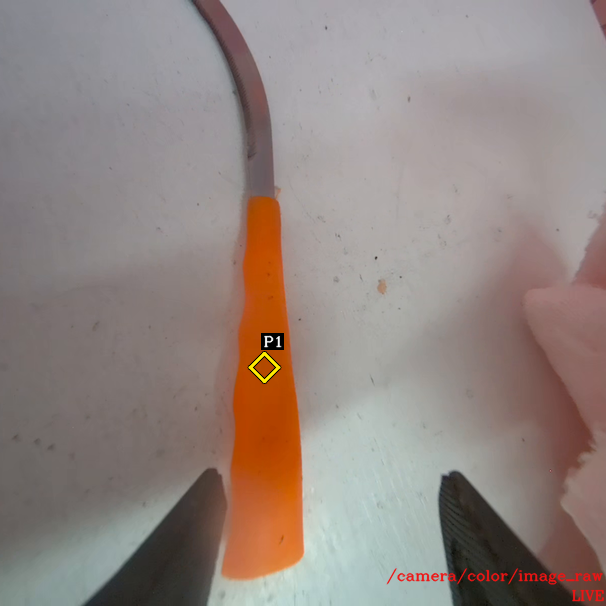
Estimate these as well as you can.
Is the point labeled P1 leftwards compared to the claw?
yes
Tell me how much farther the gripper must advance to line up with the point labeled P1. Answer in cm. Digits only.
5.4
